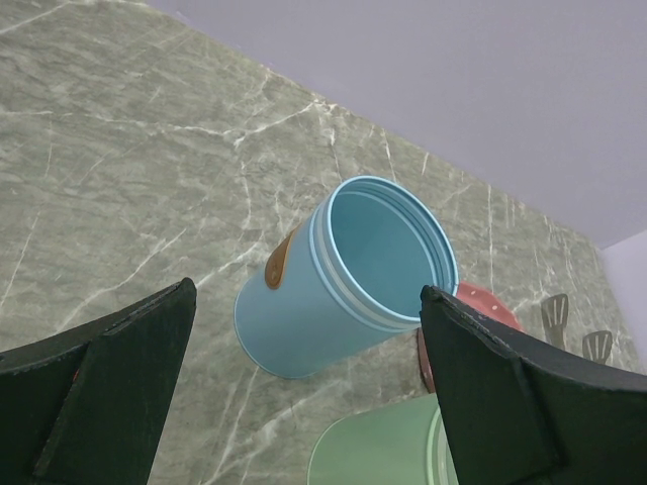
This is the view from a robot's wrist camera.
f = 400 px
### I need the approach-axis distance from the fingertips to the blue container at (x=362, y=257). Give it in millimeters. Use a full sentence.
The forward distance from the fingertips along the gripper's axis to the blue container at (x=362, y=257) is 127 mm.

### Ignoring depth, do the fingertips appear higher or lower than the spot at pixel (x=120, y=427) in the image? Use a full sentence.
In the image, the fingertips appear higher than the spot at pixel (x=120, y=427).

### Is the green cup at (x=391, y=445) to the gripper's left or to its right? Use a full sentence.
The green cup at (x=391, y=445) is positioned to the gripper's right.

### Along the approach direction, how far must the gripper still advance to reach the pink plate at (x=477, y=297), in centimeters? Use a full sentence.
Depth-wise, along the approach, the pink plate at (x=477, y=297) lies in front of the fingers by 19.2 cm.

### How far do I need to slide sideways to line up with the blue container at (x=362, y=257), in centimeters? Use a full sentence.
Centering the tool tip on the blue container at (x=362, y=257) calls for a sideways translation of 3.9 cm right.

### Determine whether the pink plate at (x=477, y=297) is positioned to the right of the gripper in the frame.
yes

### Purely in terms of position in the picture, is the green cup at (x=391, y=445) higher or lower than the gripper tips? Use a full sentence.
In the picture, the green cup at (x=391, y=445) appears lower than the gripper tips.

